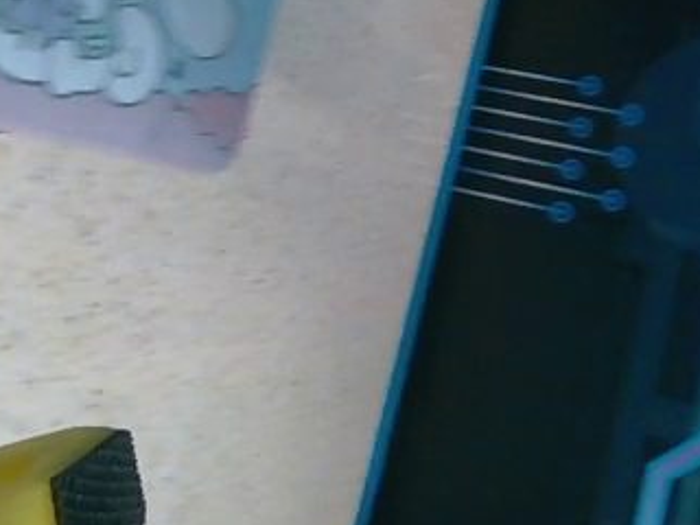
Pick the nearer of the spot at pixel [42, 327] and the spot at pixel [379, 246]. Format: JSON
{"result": "spot at pixel [42, 327]"}
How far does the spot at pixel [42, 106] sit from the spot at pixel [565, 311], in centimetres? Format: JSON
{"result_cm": 57.9}
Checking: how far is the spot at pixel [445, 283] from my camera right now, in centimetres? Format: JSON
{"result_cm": 72.7}
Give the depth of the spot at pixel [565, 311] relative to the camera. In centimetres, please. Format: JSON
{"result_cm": 69.0}
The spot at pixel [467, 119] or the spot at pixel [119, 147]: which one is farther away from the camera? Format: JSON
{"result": "spot at pixel [467, 119]"}
